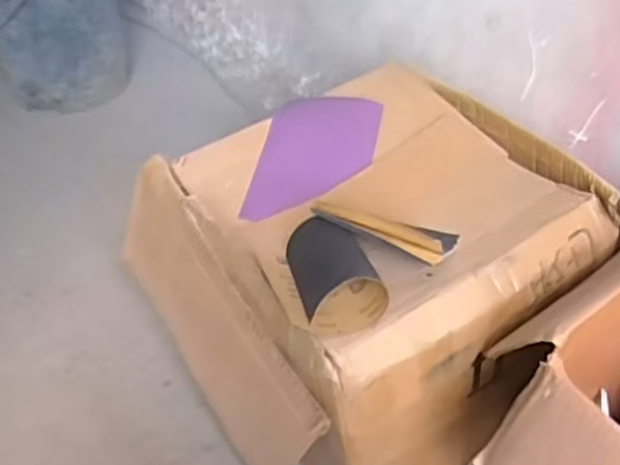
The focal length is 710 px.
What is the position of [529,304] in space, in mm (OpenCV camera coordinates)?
(225, 74, 722)

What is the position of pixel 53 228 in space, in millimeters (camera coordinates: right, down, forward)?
(-466, -8, 1293)

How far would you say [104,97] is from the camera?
1.64 metres

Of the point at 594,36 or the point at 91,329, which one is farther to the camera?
the point at 91,329

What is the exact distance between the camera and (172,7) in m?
1.82

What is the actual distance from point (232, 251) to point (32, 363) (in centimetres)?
49.2

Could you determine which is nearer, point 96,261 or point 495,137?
point 495,137

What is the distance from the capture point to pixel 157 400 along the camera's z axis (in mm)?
996

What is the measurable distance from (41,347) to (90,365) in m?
0.09

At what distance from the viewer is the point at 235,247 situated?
73.5 cm

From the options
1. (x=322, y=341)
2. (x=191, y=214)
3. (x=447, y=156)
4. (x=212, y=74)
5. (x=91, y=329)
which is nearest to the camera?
(x=322, y=341)

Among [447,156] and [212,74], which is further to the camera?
[212,74]

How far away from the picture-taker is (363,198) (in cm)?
82.7

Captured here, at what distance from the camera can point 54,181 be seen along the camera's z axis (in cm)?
141.5

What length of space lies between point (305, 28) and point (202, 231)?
0.67 meters

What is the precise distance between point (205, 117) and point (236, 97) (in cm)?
10.3

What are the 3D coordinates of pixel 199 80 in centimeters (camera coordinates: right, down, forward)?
(-26.5, -36.6, 170.3)

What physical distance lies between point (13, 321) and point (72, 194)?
0.34 metres

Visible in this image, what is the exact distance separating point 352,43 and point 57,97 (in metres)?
0.72

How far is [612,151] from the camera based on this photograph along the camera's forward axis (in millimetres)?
845

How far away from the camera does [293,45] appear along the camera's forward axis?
137.8 cm

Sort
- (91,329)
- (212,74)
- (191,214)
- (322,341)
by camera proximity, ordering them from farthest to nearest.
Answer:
1. (212,74)
2. (91,329)
3. (191,214)
4. (322,341)

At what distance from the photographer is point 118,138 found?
1.52m
